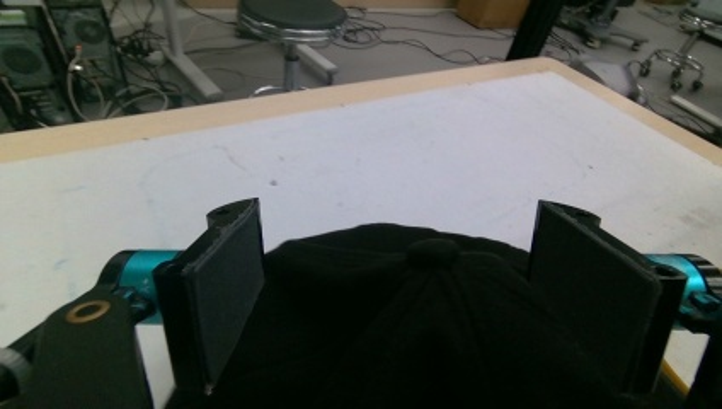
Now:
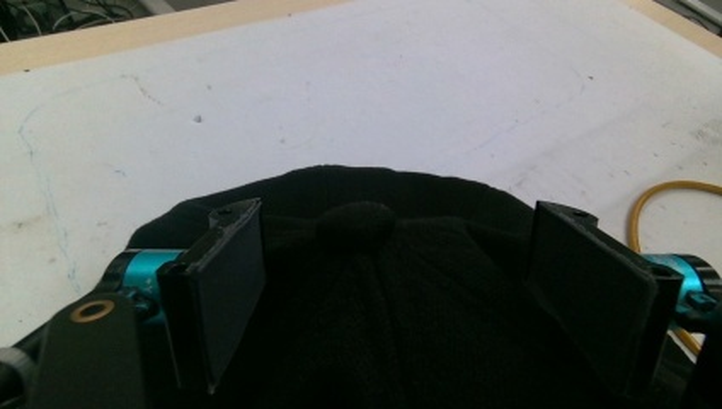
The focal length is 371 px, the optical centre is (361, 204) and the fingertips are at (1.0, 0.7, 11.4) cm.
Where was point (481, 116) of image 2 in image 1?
[499, 193]
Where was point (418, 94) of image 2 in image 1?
[447, 173]
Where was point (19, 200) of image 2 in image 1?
[141, 236]
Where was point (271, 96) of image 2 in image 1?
[330, 168]
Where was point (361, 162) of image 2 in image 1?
[410, 223]
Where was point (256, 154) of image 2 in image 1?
[319, 213]
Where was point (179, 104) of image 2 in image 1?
[259, 171]
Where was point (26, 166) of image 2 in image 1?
[145, 210]
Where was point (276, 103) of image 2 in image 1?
[334, 173]
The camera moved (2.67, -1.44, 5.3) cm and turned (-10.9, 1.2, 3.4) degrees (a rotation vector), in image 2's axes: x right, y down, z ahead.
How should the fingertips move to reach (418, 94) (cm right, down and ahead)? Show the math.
Match in image 1: (447, 173)
Lens distortion: small
Without the rotation = (447, 173) rotated by (10.9, -1.2, -3.4) degrees = (438, 95)
Shift in x = 438 - 418 = 20 px
Pixels from centre = 438 - 361 = 77 px
Depth = (focal length × move right - pixels from centre × move ahead) / shift = (371 × 2.67 - 77 × 5.3) / 20 = (990.57 - 408.1) / 20 = 582.47 / 20 = 29.1 cm
Right of the camera = (x - centre x) × depth / focal length = (418 - 361) × 29.1 / 371 = 4.5 cm
Down from the camera = (y - centre y) × depth / focal length = (94 - 204) × 29.1 / 371 = -8.6 cm
Offset = (right, down, depth) - fingertips = (4.5, -8.6, 29.1) - (1.0, 0.7, 11.4) = (3.5, -9.3, 17.7) cm
Would the fingertips close on that exact spot? no
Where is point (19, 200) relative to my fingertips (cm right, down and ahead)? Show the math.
Match in image 1: (141, 236)
Lens distortion: small
Without the rotation = (141, 236) rotated by (10.9, -1.2, -3.4) degrees = (131, 179)
Shift in x = 131 - 19 = 112 px
Pixels from centre = 131 - 361 = -230 px
Depth = (focal length × move right - pixels from centre × move ahead) / shift = (371 × 2.67 - (-230) × 5.3) / 112 = (990.57 - (-1219)) / 112 = 2209.57 / 112 = 19.7 cm
Right of the camera ≈ -18.4 cm
Down from the camera ≈ -0.2 cm
Offset = (right, down, depth) - fingertips = (-18.4, -0.2, 19.7) - (1.0, 0.7, 11.4) = (-19.4, -0.9, 8.3) cm
Would the fingertips close on that exact spot? no
